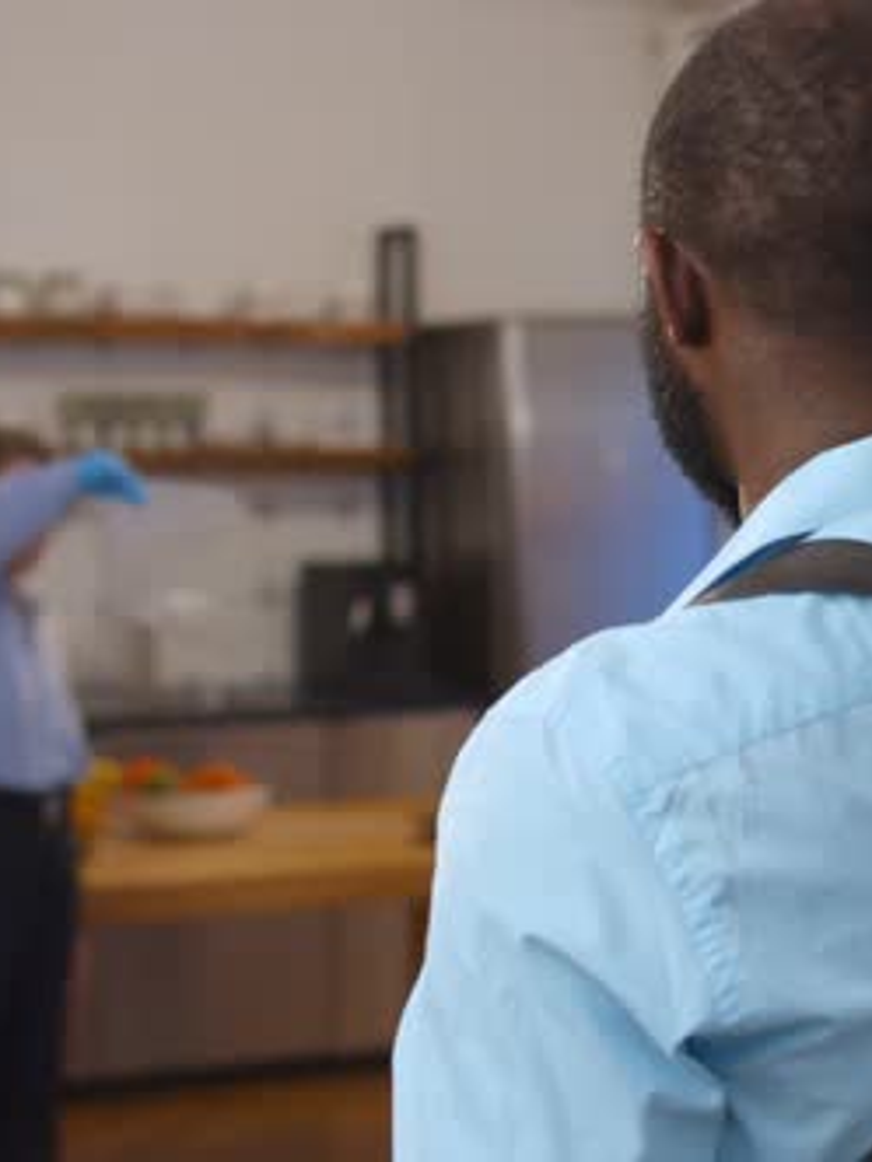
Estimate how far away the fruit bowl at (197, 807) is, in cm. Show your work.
Opposite edges: (125, 821), (269, 804)
Physical span: about 25.4 cm
Apparent span = sqrt((269 - 125)^2 + (821 - 804)^2) = 145 px
Focal length: about 2580 px
Depth = focal length * physical span / apparent span = 2580 * 25.4 / 145 = 451.9 cm
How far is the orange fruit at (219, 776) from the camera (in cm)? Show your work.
Opposite edges: (182, 782), (256, 782)
Physical span: about 13.2 cm
Apparent span = 256 - 182 = 74 px
Depth = focal length * physical span / apparent span = 2580 * 13.2 / 74 = 460.2 cm
